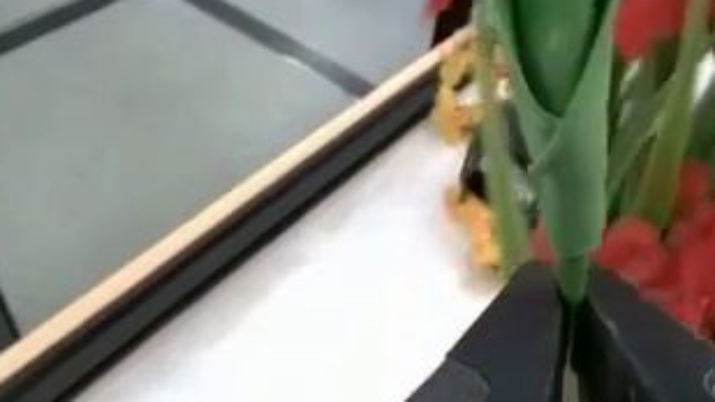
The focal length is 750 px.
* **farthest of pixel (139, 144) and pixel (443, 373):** pixel (139, 144)
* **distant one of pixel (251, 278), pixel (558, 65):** pixel (251, 278)
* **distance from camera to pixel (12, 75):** 1635 millimeters
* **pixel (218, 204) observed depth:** 423 millimeters
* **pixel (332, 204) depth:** 433 millimeters
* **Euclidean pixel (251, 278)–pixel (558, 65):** 336 millimeters
